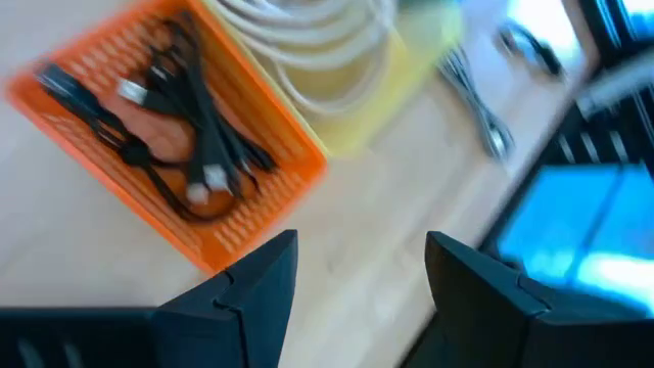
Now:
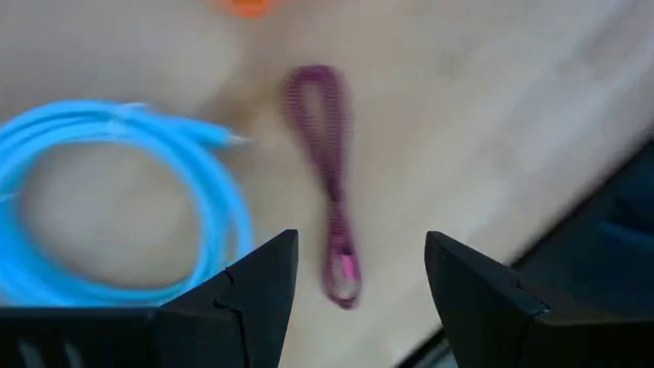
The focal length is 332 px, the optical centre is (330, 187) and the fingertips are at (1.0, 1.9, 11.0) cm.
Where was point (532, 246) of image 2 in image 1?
[402, 364]
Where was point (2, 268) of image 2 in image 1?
out of view
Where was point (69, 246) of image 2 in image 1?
out of view
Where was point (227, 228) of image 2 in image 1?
out of view
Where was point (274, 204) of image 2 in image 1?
out of view
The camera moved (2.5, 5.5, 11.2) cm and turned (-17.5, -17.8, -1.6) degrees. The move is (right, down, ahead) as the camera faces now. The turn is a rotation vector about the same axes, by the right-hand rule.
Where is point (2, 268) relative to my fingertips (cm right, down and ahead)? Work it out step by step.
In image 1: out of view, so can't triangulate
Depth: about 17.5 cm
Right of the camera: about -17.5 cm
Down from the camera: about 4.3 cm
From the fingertips = (right, down, depth) - fingertips = (-17.5, 4.3, 17.5) - (1.0, 1.9, 11.0) = (-18.5, 2.4, 6.5) cm
Between the fingers? no
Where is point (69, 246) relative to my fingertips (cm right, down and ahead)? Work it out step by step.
In image 1: out of view, so can't triangulate
Depth: about 19.3 cm
Right of the camera: about -15.4 cm
Down from the camera: about 3.5 cm
From the fingertips = (right, down, depth) - fingertips = (-15.4, 3.5, 19.3) - (1.0, 1.9, 11.0) = (-16.4, 1.6, 8.3) cm
Between the fingers? no
